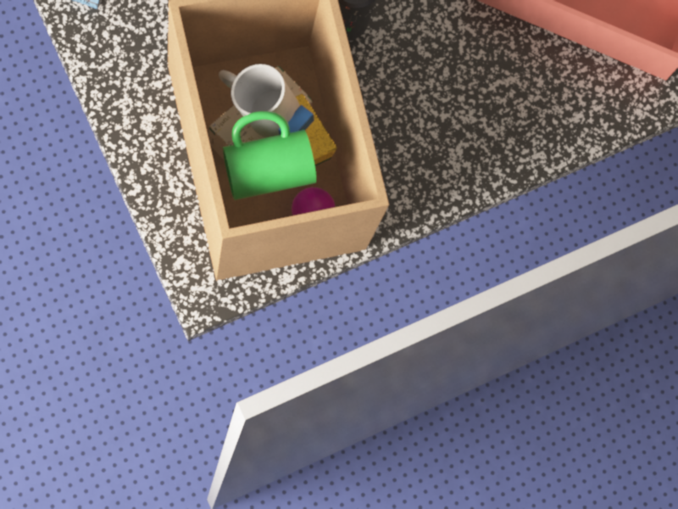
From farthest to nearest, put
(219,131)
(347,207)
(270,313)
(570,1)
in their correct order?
(270,313) > (570,1) > (219,131) > (347,207)

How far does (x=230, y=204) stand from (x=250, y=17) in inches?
9.77

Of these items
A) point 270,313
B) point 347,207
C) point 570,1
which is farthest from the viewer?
point 270,313

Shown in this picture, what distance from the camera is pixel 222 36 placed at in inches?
79.13

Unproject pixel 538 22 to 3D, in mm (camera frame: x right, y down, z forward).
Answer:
(273, -318, 2156)

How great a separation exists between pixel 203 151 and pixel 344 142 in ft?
0.753

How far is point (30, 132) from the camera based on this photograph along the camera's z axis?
2.961 m

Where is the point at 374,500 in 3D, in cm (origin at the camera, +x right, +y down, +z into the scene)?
(6.4, 44.7, 286.7)

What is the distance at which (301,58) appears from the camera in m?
2.115

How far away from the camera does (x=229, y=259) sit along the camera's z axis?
1.930m

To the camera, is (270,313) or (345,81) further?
(270,313)

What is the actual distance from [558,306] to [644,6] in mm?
444

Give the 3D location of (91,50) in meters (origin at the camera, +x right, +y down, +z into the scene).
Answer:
(-0.328, -0.271, 2.089)

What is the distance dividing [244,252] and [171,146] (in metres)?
0.234

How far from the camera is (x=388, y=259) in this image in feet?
9.770

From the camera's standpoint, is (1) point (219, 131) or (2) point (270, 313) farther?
(2) point (270, 313)

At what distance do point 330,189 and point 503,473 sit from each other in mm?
1013

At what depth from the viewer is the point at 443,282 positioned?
9.772 feet

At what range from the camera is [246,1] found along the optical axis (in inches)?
75.42

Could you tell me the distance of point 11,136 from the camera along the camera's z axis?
2955 millimetres

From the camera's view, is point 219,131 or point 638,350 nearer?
point 219,131

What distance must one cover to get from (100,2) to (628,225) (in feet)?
4.344

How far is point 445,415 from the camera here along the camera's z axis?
2.919 meters
